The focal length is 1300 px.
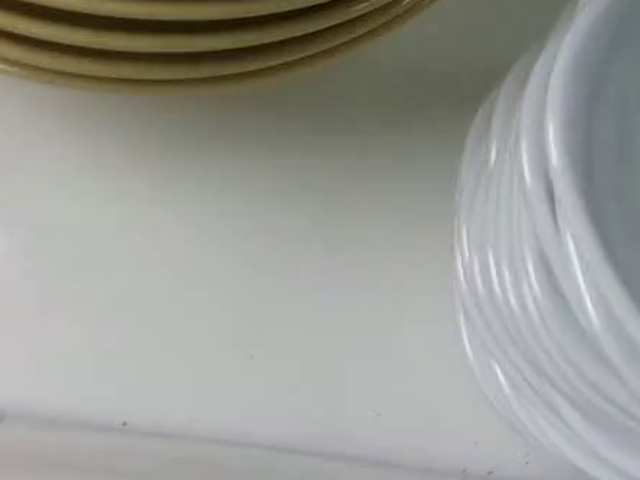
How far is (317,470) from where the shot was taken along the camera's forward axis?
348 millimetres

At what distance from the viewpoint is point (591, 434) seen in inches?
12.06

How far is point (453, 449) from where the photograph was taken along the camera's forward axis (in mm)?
385

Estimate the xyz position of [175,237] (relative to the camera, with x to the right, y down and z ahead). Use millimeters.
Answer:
(-43, -1, 392)

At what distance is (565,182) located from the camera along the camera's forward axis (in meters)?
0.277

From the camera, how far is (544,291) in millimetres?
284

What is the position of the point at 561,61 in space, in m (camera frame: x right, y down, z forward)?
(0.053, -0.039, 0.279)

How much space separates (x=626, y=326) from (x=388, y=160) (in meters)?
0.141

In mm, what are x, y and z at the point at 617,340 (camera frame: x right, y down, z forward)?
(62, 21, 272)

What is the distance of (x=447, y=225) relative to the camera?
397 mm

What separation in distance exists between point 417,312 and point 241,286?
5.3 cm

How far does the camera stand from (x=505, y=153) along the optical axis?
30.0cm

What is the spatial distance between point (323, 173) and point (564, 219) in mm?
131

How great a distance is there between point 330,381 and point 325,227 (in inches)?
1.81

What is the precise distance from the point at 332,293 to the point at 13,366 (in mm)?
94

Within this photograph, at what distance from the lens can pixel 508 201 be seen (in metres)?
0.297

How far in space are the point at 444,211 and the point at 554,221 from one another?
0.117 m

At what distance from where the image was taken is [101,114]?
1.303 feet
